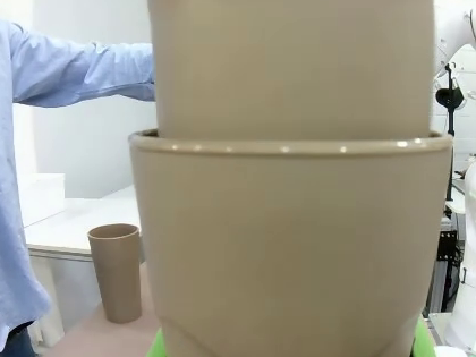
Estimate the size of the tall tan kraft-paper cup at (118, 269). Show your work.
True size ≈ 17.2 cm
Endpoints: (112, 224), (126, 322)
Size in the image = √((126 − 112)² + (322 − 224)²) = 99 px
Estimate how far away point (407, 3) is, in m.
0.064
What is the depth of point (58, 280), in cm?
190.1
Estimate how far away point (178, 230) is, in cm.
7.6
